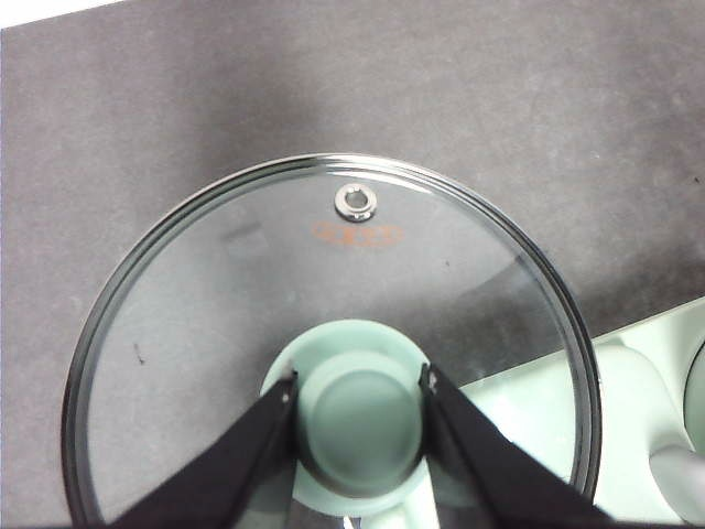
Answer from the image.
measured depth of pixel (451,55) ... 42.3cm.
pixel (60,194)-pixel (555,293) closer to camera ... Pixel (555,293).
depth of pixel (305,96) ... 40.4cm.
pixel (387,19) camera depth ... 42.7cm.
camera depth of pixel (674,227) ... 40.2cm.
pixel (451,55) to pixel (387,19) straight line ... 6.3cm.
pixel (531,51) camera depth ... 43.0cm.
